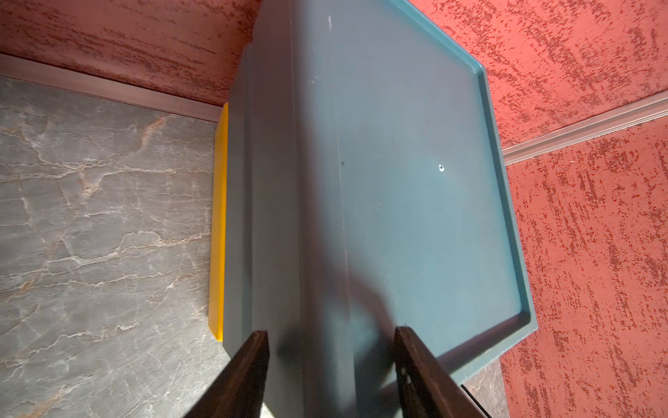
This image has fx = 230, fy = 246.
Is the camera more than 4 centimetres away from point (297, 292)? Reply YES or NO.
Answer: YES
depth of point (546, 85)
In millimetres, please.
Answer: 351 millimetres
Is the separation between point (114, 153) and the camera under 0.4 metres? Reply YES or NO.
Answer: YES
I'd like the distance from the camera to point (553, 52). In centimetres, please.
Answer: 28.5 centimetres
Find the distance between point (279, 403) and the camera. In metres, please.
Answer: 0.086 metres
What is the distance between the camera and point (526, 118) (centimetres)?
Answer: 45.0 centimetres
